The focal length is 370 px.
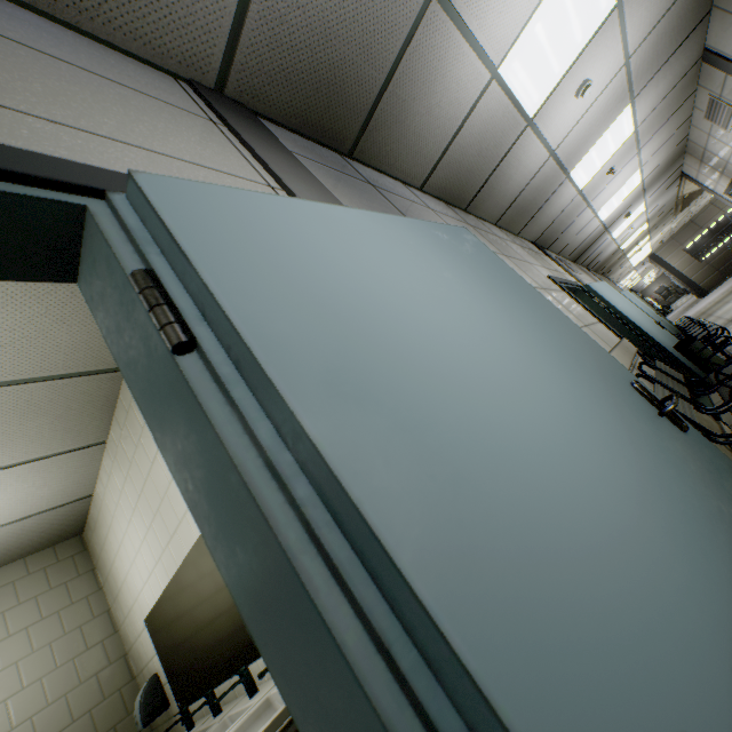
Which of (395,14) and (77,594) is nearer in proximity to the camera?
(395,14)

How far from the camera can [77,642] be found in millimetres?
3785

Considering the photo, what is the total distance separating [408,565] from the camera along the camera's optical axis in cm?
44

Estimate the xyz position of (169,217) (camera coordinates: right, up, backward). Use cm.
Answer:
(-36, 27, -68)

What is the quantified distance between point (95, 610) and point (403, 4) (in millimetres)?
6007

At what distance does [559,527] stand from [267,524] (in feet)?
1.57

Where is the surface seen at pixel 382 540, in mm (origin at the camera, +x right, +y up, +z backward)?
(20, -211, -443)

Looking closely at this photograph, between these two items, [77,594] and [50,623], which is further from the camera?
[77,594]

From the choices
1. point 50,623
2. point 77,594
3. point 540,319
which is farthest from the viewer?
point 77,594

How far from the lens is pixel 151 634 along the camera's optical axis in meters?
3.33

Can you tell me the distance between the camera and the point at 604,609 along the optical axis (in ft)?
1.77

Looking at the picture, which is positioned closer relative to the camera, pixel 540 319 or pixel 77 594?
pixel 540 319

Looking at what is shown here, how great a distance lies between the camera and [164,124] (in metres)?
1.24

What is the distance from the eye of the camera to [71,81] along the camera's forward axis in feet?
3.56

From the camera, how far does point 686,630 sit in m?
0.59

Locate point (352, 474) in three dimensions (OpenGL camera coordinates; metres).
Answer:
(-0.02, -0.14, -0.49)

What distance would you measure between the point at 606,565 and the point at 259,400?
63 cm

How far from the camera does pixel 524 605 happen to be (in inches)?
18.8

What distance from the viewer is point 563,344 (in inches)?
50.1

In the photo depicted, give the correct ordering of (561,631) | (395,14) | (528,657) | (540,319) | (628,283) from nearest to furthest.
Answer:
1. (528,657)
2. (561,631)
3. (540,319)
4. (395,14)
5. (628,283)

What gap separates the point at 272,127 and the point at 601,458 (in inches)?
87.7

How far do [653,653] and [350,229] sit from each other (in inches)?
42.2

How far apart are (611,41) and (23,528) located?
7333 mm
